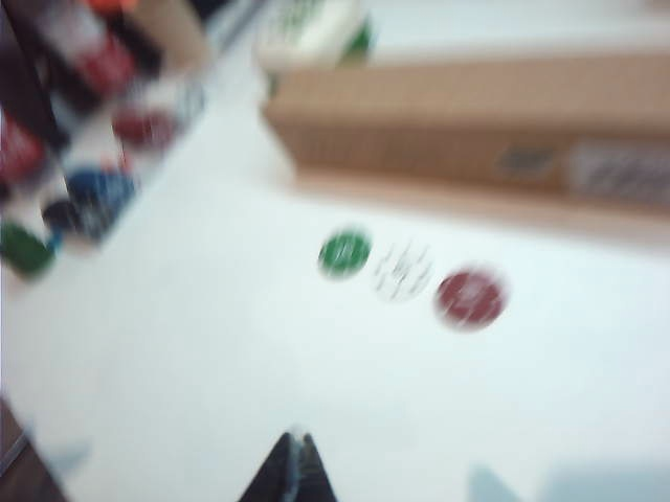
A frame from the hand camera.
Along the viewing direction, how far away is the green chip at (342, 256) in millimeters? 339
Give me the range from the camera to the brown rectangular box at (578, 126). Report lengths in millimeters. 241
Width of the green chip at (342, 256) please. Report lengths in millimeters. 39
